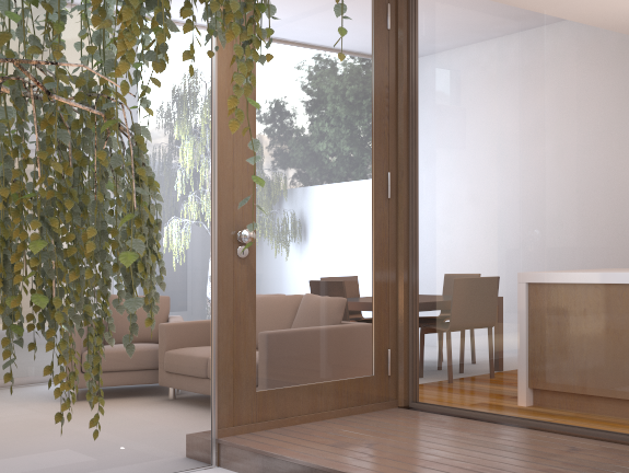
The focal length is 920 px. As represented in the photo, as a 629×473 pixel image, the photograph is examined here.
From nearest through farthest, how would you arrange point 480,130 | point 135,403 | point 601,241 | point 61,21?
point 61,21 → point 601,241 → point 135,403 → point 480,130

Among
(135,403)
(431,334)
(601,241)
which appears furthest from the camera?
(431,334)

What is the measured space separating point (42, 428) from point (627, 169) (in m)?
2.73

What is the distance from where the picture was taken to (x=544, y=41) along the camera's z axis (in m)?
4.40

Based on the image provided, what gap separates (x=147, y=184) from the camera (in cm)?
193

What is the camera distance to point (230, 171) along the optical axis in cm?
475

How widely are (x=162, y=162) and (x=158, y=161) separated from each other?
0.07 feet

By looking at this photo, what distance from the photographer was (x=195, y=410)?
4.64 m

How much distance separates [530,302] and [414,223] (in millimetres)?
1021

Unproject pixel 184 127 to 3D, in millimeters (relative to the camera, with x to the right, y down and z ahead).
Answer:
(-587, -512, 4642)

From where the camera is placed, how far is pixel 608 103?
4.05m

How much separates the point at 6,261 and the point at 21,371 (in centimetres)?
259

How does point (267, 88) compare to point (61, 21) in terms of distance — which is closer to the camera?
point (61, 21)

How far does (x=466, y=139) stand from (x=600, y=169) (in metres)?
0.96

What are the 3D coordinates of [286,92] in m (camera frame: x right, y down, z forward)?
(-0.14, -0.74, 4.94)

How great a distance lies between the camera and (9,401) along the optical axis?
4228 millimetres

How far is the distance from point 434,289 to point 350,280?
1.51ft

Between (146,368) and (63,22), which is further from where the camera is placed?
(146,368)

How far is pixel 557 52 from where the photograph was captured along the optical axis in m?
4.33

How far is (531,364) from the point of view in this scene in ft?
14.6

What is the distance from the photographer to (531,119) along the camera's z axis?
14.7 feet

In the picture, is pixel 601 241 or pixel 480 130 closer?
pixel 601 241

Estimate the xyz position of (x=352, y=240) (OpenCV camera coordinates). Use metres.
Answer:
(0.22, 0.02, 5.13)
